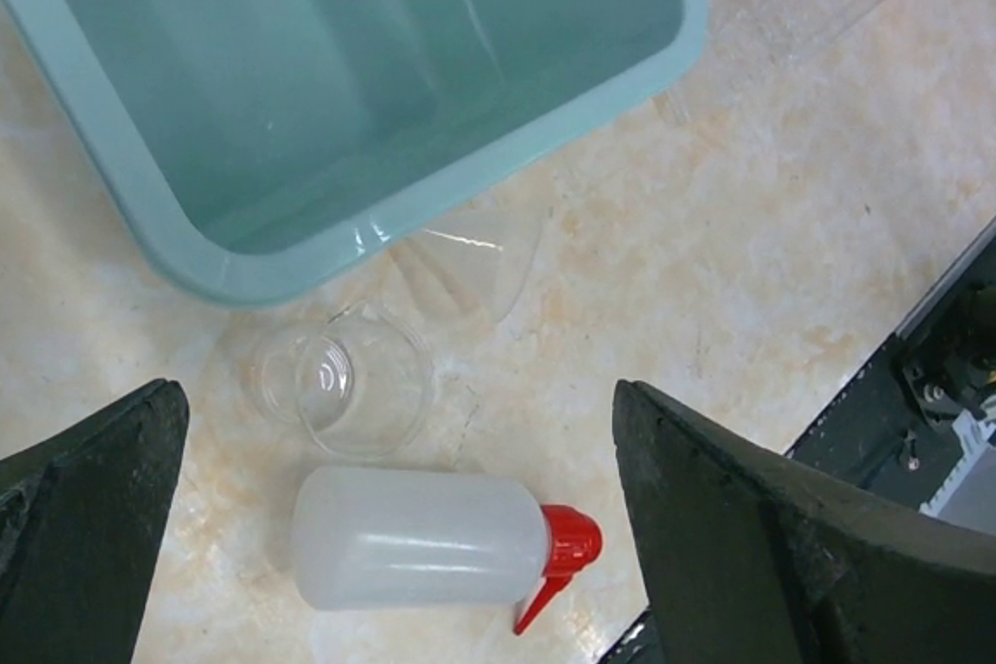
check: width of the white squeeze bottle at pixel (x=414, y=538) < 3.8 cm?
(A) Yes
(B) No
B
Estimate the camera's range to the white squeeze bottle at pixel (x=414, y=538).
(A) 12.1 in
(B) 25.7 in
A
